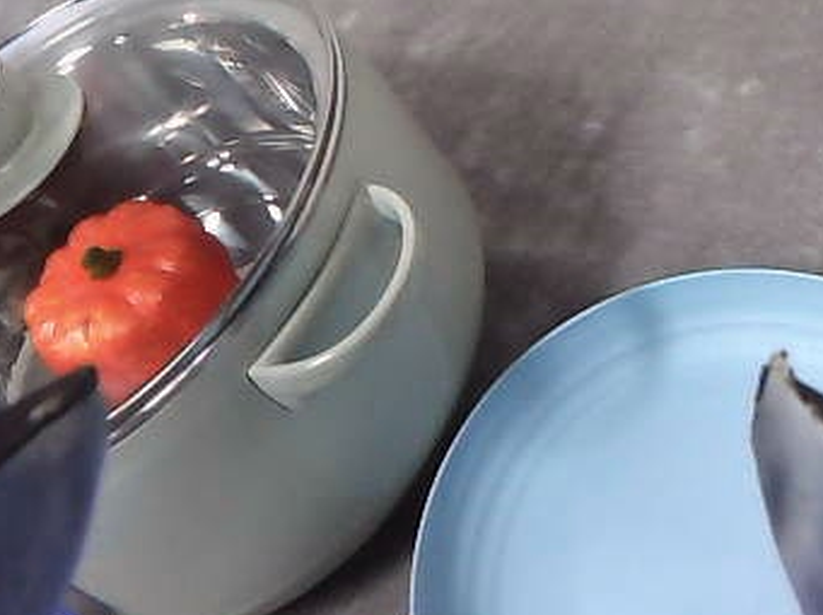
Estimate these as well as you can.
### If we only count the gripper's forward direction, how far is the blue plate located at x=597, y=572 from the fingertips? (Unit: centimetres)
17.5 cm.

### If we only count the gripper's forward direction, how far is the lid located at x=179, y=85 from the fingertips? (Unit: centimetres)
34.2 cm.

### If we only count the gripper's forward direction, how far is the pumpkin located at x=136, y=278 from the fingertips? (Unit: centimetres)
24.3 cm.

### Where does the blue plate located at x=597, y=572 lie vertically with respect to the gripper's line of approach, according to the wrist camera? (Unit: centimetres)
17.9 cm down.

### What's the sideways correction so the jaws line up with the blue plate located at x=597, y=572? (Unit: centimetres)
5.5 cm to the right.

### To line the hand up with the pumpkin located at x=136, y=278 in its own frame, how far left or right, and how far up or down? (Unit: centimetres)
10.7 cm to the left, 10.4 cm down.

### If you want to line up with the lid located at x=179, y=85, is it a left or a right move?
Left.

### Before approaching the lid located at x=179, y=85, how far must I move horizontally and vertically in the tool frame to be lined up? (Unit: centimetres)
10.9 cm to the left, 5.9 cm down.

